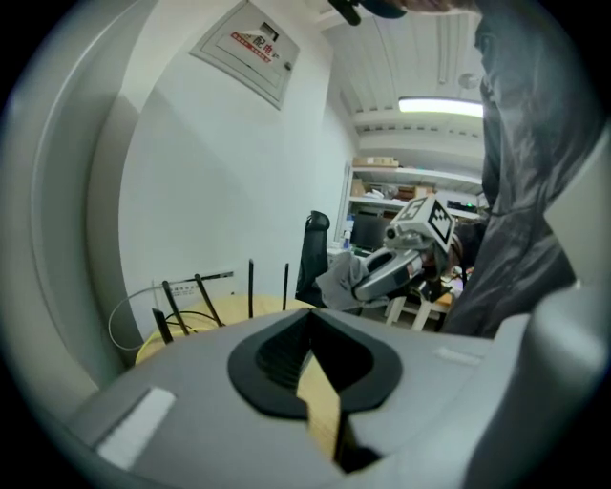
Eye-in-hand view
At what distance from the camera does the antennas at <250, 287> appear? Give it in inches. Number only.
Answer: 13.4
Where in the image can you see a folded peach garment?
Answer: no folded peach garment visible
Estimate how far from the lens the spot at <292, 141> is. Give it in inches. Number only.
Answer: 26.0
